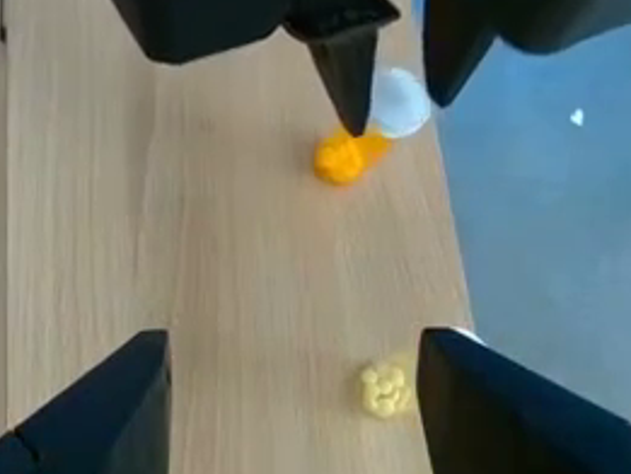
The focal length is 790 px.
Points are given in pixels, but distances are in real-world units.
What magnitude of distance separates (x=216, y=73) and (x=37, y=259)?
0.117 meters

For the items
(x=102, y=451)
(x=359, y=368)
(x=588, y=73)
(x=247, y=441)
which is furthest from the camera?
(x=588, y=73)

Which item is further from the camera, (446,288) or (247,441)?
(446,288)

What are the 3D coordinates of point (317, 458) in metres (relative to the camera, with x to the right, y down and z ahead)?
(0.000, 0.086, 0.307)

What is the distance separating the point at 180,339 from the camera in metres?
0.302

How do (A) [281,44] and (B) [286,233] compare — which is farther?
(A) [281,44]

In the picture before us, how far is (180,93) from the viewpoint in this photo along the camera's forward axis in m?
0.336

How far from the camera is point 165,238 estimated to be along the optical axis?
31.3cm

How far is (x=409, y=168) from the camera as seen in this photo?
368mm

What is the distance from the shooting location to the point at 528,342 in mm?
1595

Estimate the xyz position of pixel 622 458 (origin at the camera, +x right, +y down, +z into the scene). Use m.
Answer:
(0.027, 0.019, 0.072)

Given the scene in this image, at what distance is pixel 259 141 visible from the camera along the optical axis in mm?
344

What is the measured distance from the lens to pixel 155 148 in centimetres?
32.3

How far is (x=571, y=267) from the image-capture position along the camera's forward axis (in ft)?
5.584

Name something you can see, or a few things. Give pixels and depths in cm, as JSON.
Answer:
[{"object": "orange bottle", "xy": [344, 155], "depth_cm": 34.0}, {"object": "yellow bottle", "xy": [383, 390], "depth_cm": 31.7}]

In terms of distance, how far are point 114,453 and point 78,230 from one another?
0.242 meters

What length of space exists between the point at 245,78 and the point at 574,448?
0.975ft

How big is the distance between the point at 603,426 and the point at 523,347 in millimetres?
1565
